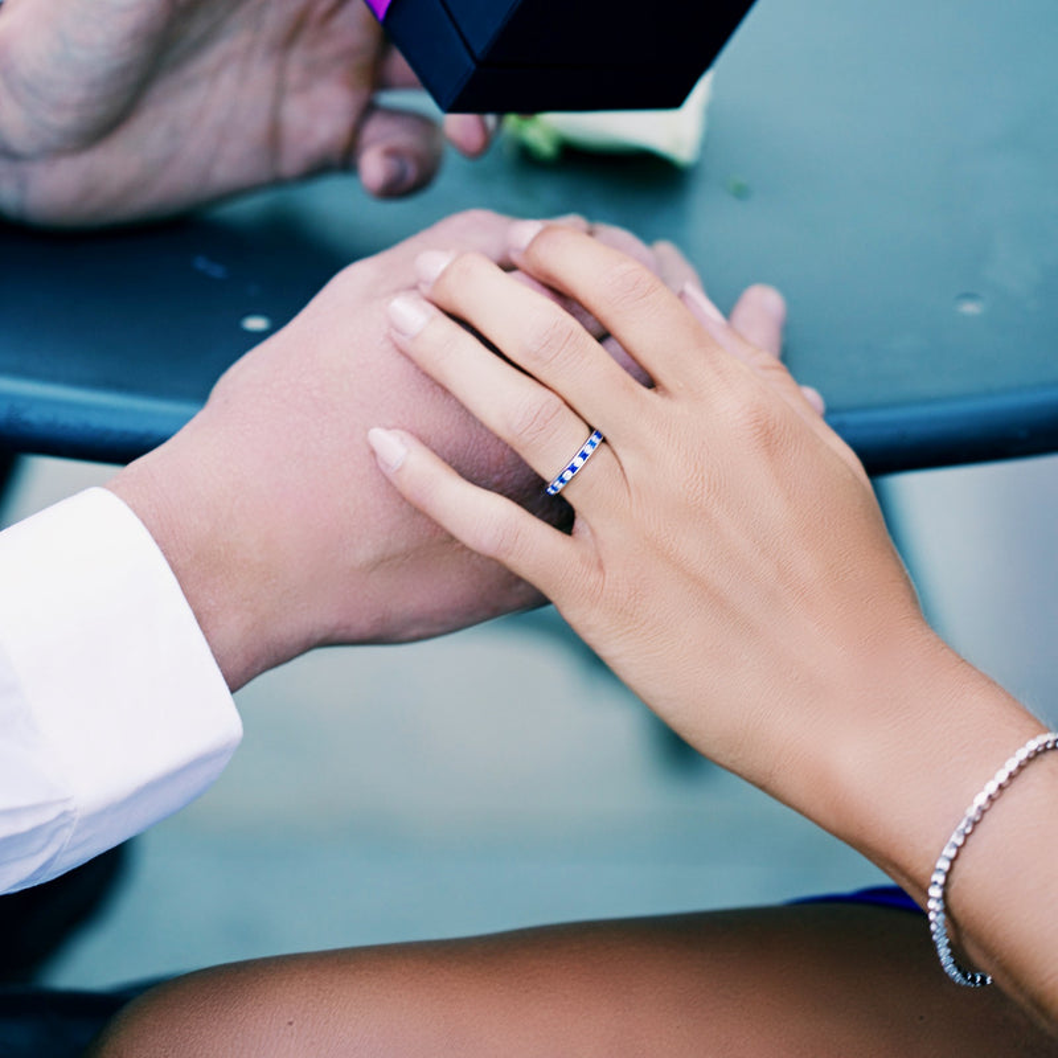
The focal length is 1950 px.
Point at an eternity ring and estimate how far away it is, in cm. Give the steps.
Location: (575, 463)
Edges: (549, 495), (601, 434)
Apparent size = √((601 − 549)² + (495 − 434)²) = 80 px
Physical size ≈ 1.8 cm
Depth = focal length × physical size ÷ apparent size = 1950 × 1.8 ÷ 80 = 43.9 cm
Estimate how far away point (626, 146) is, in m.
0.563
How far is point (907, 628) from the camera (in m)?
0.433
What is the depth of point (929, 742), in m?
0.417
